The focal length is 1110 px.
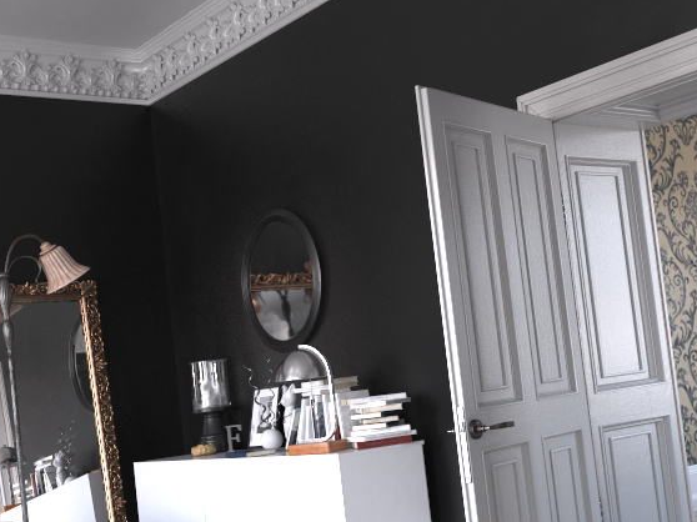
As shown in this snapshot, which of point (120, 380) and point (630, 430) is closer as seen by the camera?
point (630, 430)

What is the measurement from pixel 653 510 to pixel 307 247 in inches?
105

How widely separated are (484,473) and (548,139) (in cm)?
171

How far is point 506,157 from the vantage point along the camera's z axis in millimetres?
4859

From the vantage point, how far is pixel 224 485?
6562mm

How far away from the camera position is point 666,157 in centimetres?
855

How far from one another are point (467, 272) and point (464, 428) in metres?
0.65

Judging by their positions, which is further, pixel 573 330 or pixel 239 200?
pixel 239 200

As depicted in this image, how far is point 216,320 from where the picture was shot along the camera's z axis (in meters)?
7.91

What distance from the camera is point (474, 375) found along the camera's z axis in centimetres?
438

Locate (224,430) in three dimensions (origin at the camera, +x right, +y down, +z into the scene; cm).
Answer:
(-84, 115, 757)

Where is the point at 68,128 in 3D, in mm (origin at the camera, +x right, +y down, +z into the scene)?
(-2013, -955, 8243)

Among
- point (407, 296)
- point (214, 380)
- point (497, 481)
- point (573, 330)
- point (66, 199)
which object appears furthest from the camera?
point (66, 199)

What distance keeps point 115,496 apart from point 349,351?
2270mm

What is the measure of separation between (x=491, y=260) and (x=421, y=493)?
177 cm

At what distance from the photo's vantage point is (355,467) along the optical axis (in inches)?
223

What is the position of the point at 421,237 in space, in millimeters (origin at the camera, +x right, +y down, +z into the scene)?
(402, -126, 6067)

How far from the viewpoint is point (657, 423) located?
549 centimetres

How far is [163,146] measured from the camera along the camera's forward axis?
8.49 metres

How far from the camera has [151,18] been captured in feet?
25.8

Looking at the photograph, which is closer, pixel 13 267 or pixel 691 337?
pixel 13 267

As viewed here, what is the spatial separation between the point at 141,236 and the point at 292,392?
94.4 inches

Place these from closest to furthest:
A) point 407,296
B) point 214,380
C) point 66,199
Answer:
point 407,296, point 214,380, point 66,199
